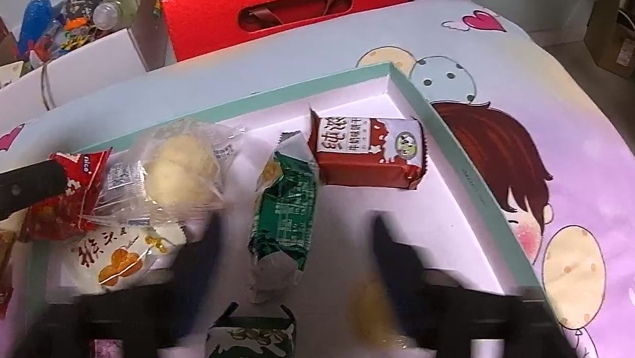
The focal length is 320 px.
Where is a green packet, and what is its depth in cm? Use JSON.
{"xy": [282, 208], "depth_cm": 13.3}
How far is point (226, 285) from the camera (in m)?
0.164
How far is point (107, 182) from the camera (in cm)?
14.8
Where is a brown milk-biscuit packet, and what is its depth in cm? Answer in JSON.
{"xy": [365, 153], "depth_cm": 18.1}
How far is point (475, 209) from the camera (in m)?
0.159
